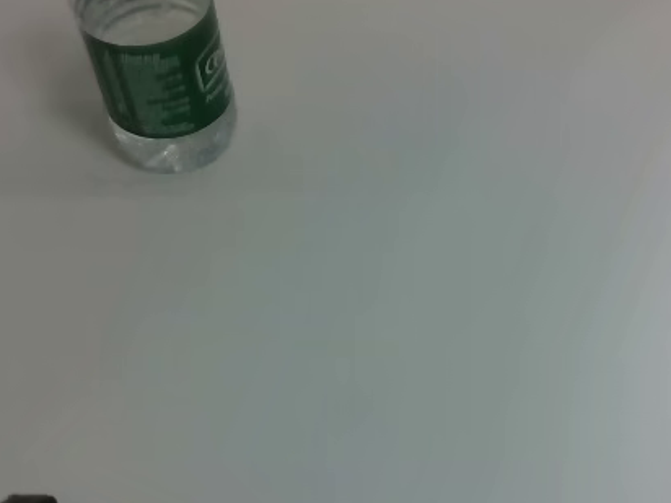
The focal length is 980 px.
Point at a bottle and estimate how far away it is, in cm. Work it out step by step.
Pixel: (157, 69)
Opposite edges: (92, 62), (221, 34)
Apparent size = √((221 - 92)² + (62 - 34)²) = 132 px
Physical size ≈ 5.6 cm
Distance = focal length × physical size / apparent size = 980 × 5.6 / 132 = 41.6 cm
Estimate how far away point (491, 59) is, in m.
0.514
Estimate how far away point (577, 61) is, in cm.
51.4
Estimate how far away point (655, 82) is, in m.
0.505
